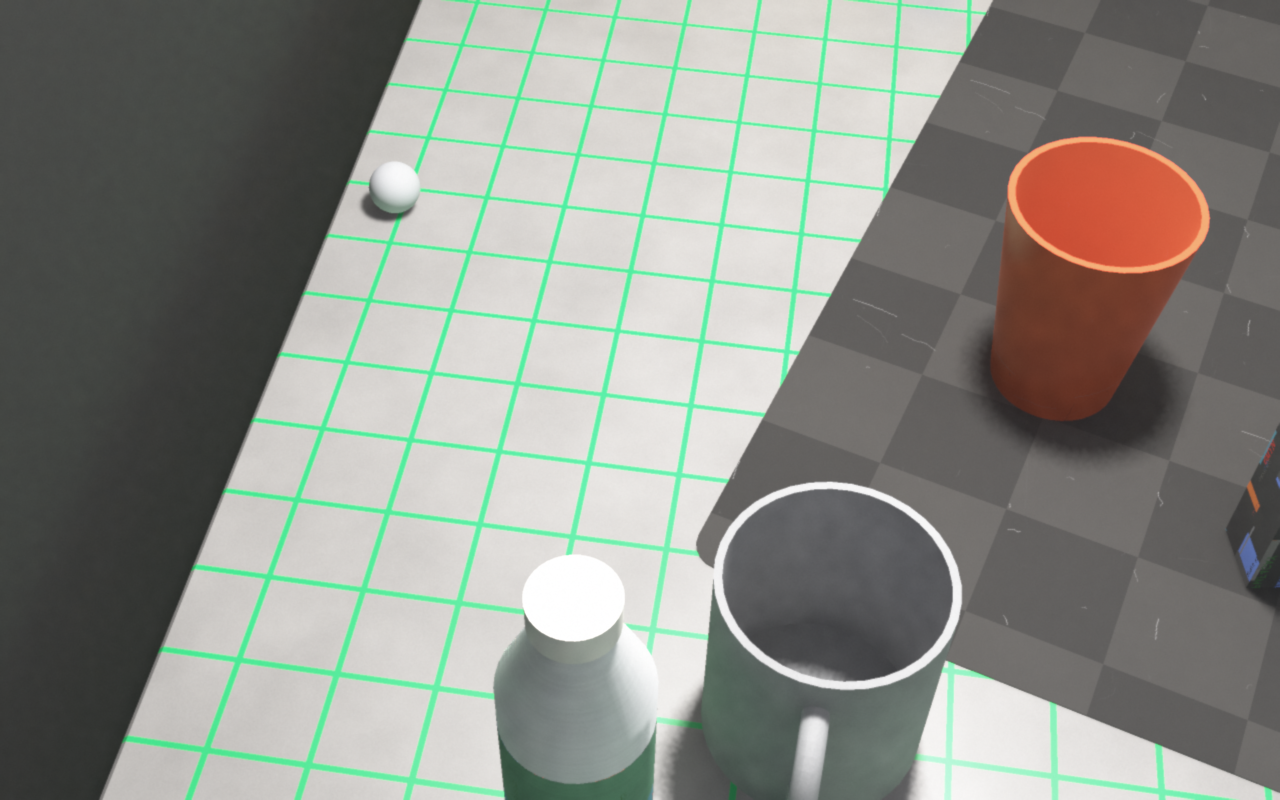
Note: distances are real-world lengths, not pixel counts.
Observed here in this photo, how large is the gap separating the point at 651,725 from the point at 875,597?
150 mm

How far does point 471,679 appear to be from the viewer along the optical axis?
64.1 cm

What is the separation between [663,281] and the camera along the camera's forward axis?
788mm

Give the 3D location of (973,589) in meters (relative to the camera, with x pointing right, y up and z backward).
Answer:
(0.141, -0.080, -0.672)

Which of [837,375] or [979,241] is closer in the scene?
[837,375]

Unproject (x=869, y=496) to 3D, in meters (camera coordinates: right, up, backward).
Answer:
(0.084, -0.036, -0.585)

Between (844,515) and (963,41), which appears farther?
(963,41)

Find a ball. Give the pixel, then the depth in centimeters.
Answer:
(394, 187), 79.7 centimeters

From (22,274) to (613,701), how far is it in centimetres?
29.4

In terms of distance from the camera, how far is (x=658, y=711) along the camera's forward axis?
0.633 metres

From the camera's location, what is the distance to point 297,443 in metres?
0.718

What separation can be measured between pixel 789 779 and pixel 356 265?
35.2 centimetres

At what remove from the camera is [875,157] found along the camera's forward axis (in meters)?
0.851

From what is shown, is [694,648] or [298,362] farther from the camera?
[298,362]

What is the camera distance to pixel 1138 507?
70.2cm

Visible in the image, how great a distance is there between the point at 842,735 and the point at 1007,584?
15.1 centimetres

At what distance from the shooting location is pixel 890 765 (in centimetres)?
58.9

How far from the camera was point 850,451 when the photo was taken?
72.0 centimetres
